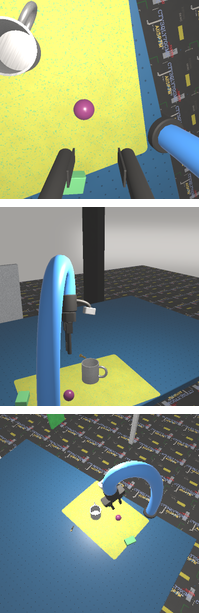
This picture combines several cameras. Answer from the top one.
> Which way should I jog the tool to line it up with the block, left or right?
left
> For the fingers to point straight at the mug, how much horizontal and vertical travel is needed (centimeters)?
14.2 cm left / 11.5 cm up
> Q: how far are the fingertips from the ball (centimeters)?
14.6 cm
